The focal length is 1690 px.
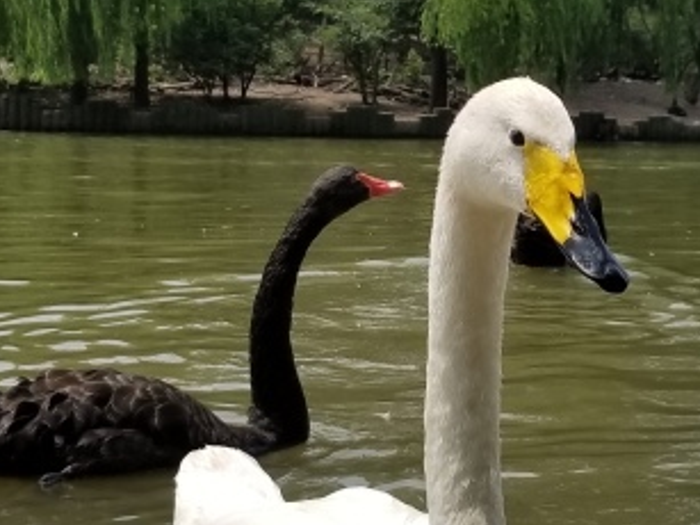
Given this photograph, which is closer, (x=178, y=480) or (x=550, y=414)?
(x=178, y=480)

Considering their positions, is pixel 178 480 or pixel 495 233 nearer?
pixel 495 233

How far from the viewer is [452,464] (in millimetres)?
3159

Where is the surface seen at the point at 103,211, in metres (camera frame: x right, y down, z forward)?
(-2.19, -0.46, 15.34)

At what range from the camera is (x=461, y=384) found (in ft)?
10.3

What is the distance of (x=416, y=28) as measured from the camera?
3905 cm

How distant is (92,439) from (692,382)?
10.0 feet

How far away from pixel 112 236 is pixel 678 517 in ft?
27.9

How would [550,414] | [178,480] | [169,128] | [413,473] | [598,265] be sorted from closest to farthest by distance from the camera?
[598,265], [178,480], [413,473], [550,414], [169,128]

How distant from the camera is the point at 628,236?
574 inches

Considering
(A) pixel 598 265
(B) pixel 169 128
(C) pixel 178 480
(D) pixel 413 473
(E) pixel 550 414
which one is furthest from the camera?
(B) pixel 169 128

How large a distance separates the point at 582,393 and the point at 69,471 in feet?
8.28

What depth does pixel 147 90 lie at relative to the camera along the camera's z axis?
35.3 meters

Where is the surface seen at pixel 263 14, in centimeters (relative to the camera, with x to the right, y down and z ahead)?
(-187, -540, 3699)

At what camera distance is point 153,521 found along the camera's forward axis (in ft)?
16.9

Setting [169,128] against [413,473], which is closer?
[413,473]

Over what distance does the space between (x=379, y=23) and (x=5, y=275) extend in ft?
90.6

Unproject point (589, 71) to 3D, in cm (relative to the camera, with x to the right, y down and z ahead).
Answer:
(583, -464, 4071)

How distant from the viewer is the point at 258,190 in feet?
60.9

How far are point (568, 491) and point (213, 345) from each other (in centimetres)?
305

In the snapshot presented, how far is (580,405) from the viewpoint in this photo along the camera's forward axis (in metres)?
6.92

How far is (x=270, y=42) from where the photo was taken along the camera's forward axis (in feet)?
123

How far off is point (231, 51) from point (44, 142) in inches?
354
